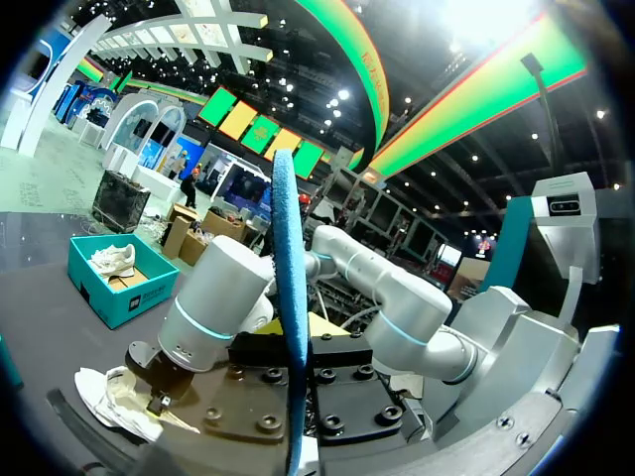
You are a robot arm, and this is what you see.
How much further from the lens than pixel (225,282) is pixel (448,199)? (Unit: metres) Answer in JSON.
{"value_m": 6.10}
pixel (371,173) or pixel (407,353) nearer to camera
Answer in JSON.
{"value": "pixel (407,353)"}
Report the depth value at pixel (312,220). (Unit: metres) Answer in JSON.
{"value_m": 2.38}
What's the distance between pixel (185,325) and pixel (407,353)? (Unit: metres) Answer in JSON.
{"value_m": 0.35}
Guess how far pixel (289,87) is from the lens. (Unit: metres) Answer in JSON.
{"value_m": 5.39}
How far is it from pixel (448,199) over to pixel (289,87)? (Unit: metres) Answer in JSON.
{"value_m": 6.66}
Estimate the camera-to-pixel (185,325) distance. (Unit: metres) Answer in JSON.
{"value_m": 0.21}
